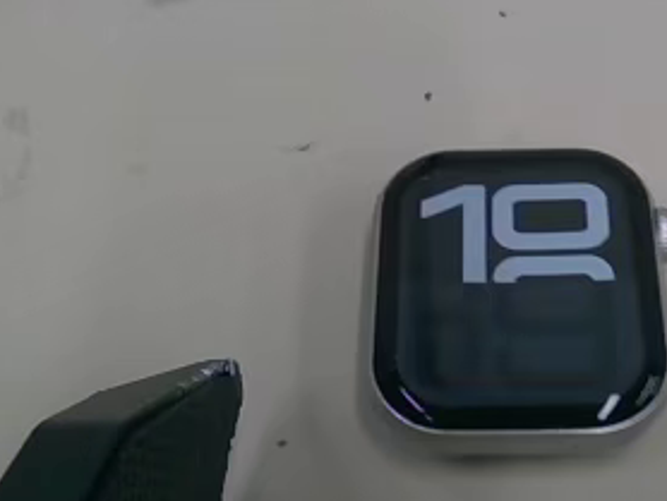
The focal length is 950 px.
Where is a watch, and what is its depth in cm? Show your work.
Pixel: (519, 300)
Opposite edges: (370, 300), (663, 300)
Span in the image = 663 - 370 = 293 px
Real span ≈ 3.4 cm
Depth = focal length * real span / span in the image = 950 * 3.4 / 293 = 11.0 cm
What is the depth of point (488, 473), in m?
0.107
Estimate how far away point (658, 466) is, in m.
0.106
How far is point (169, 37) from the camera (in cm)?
14.2
